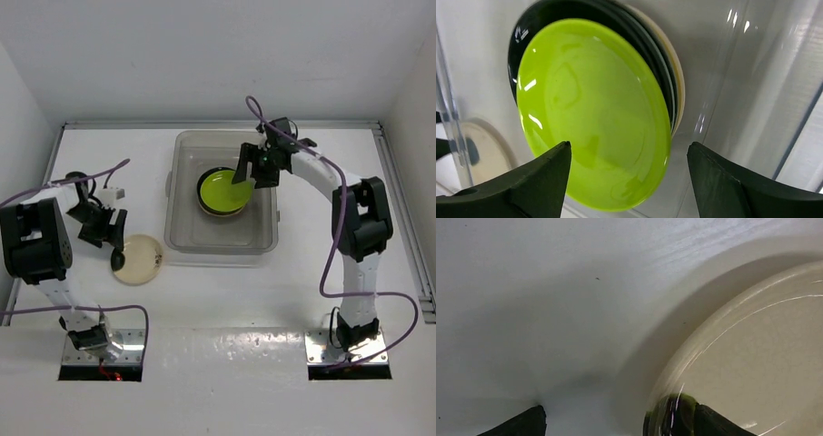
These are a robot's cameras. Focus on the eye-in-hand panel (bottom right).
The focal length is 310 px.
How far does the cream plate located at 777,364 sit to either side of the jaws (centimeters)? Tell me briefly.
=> Close to 8.9 centimetres right.
